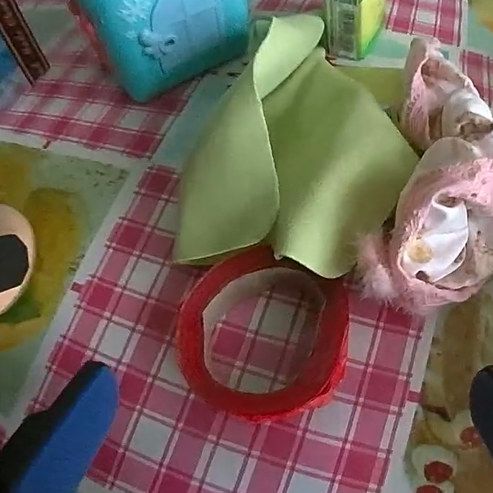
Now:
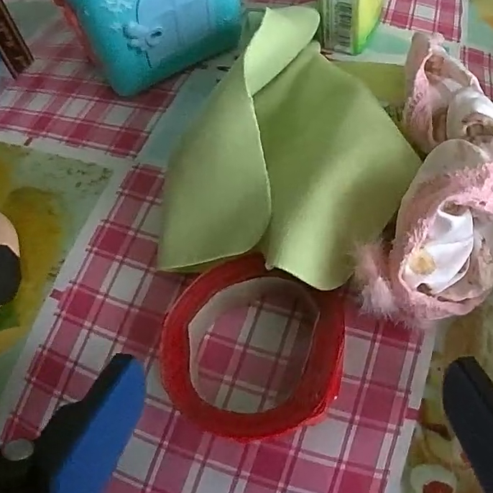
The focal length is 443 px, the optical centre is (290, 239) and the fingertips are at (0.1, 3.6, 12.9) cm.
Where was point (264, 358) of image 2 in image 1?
[274, 344]
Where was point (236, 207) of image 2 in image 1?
[245, 204]
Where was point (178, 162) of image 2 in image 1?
[191, 163]
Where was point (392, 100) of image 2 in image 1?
[392, 103]
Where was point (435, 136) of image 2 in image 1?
[432, 135]
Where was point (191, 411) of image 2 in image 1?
[205, 393]
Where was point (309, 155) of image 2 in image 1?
[313, 156]
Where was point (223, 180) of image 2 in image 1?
[233, 180]
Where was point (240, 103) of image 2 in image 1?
[249, 107]
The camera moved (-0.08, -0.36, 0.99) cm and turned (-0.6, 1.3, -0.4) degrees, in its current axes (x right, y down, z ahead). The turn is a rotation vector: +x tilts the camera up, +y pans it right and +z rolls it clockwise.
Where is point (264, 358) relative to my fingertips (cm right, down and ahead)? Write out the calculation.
Match in image 1: (274, 344)
Lens distortion: too large to triangulate
Depth by eye ≈ 13.3 cm
Right of the camera = (x − centre x) × depth ÷ focal length = (264 − 290) × 13.3 ÷ 443 = -0.8 cm
Down from the camera = (y − centre y) × depth ÷ focal length = (358 − 239) × 13.3 ÷ 443 = 3.6 cm
From the fingertips = (right, down, depth) − fingertips = (-0.8, 3.6, 13.3) − (0.1, 3.6, 12.9) = (-0.9, 0.0, 0.4) cm
Between the fingers? yes
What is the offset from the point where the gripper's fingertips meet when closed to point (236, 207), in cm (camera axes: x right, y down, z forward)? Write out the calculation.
Match in image 1: (245, 204)
Lens distortion: small
Without the rotation = (245, 204) rotated by (0.6, -1.3, 0.4) degrees = (235, 199)
Shift in y = 199 − 207 = -8 px, too small to triangulate
Depth by eye ≈ 12.2 cm
Right of the camera = (x − centre x) × depth ÷ focal length = (236 − 290) × 12.2 ÷ 443 = -1.5 cm
Down from the camera = (y − centre y) × depth ÷ focal length = (207 − 239) × 12.2 ÷ 443 = -0.9 cm
From the fingertips = (right, down, depth) − fingertips = (-1.5, -0.9, 12.2) − (0.1, 3.6, 12.9) = (-1.6, -4.5, -0.7) cm
Between the fingers? no
